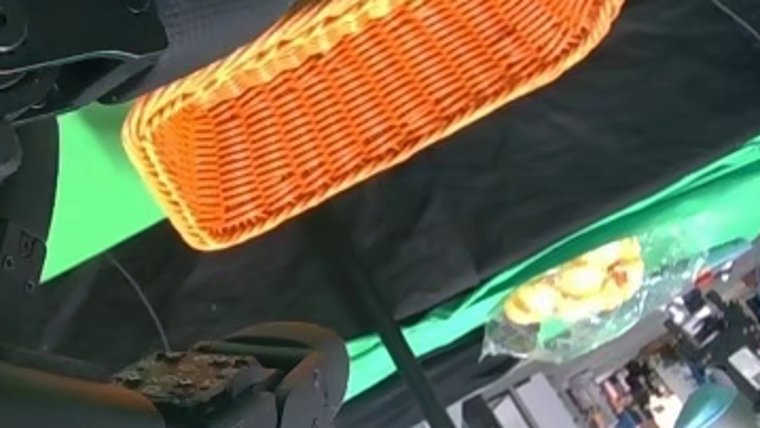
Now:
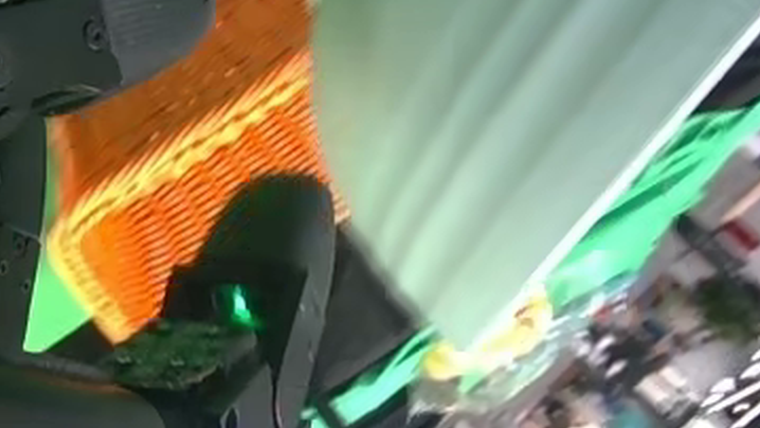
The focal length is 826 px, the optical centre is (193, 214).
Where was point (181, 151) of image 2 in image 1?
[264, 50]
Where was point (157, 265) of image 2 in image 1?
[235, 170]
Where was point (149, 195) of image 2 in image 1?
[233, 99]
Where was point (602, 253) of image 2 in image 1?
[713, 215]
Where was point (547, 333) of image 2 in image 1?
[638, 291]
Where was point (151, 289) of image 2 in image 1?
[225, 192]
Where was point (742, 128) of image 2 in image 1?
out of view
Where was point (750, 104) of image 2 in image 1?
out of view
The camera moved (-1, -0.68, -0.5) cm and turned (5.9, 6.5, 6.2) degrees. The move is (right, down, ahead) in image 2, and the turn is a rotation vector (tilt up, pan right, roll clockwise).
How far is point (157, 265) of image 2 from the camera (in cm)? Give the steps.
Same point in image 1: (235, 170)
Lens distortion: small
With the camera's turn undone = (235, 170) rotated by (-5.9, -6.5, -6.2) degrees = (141, 256)
Parallax in x = 141 - 157 = -16 px
Pixels from centre = 141 - 193 = -52 px
Depth = (focal length · move right - pixels from centre · move ahead) / parallax = (826 · (-1) - (-52) · (-0.5)) / (-16) = (-826 - 26) / (-16) = -852 / (-16) = 53.2 cm
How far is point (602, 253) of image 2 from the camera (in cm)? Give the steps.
Same point in image 1: (713, 215)
Lens distortion: small
With the camera's turn undone = (713, 215) rotated by (-5.9, -6.5, -6.2) degrees = (593, 249)
Parallax in x = 593 - 602 = -9 px, too small to triangulate
Depth by eye ≈ 108.5 cm
